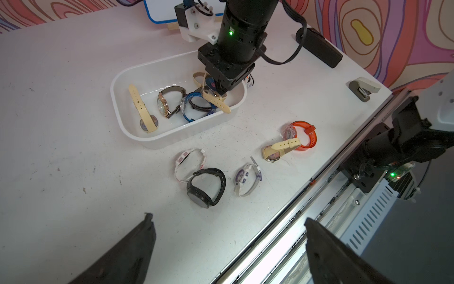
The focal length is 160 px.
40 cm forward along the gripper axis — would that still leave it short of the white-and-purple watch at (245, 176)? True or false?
False.
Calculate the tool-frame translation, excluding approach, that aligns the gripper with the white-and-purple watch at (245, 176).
3.3 cm right / 9.8 cm down.
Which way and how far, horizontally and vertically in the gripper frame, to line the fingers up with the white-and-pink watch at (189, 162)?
7.6 cm left / 9.2 cm down.
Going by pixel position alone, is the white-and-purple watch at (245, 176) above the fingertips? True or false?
True.
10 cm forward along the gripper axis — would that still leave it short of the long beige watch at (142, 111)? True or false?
True.
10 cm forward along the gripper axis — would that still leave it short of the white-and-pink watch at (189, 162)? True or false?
True.
